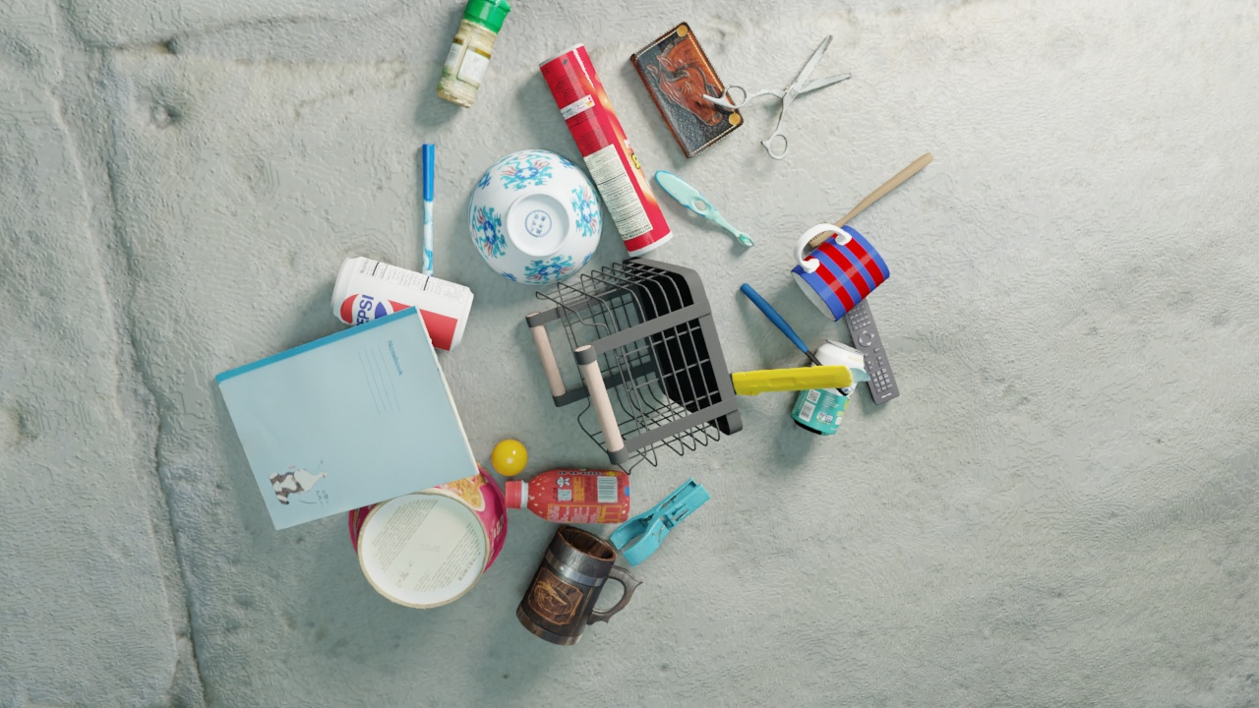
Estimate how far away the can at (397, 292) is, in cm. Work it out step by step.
Edge pixels: (334, 285), (467, 320)
Real size ≈ 14.2 cm
Apparent size = √((467 − 334)² + (320 − 285)²) = 138 px
Focal length ≈ 900 px
Distance from the camera = focal length × real size ÷ apparent size = 900 × 14.2 ÷ 138 = 92.6 cm
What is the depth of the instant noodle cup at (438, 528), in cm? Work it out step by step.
Edge pixels: (360, 570), (507, 518)
Real size ≈ 17.0 cm
Apparent size = √((507 − 360)² + (570 − 518)²) = 156 px
Distance from the camera = focal length × real size ÷ apparent size = 900 × 17.0 ÷ 156 = 98.1 cm
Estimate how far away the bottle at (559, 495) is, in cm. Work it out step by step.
Edge pixels: (504, 495), (629, 495)
Real size ≈ 13.9 cm
Apparent size = 629 − 504 = 125 px
Distance from the camera = focal length × real size ÷ apparent size = 900 × 13.9 ÷ 125 = 100.1 cm
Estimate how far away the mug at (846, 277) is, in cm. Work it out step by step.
Edge pixels: (803, 233), (862, 300)
Real size ≈ 9.6 cm
Apparent size = √((862 − 803)² + (300 − 233)²) = 89 px
Distance from the camera = focal length × real size ÷ apparent size = 900 × 9.6 ÷ 89 = 97.1 cm
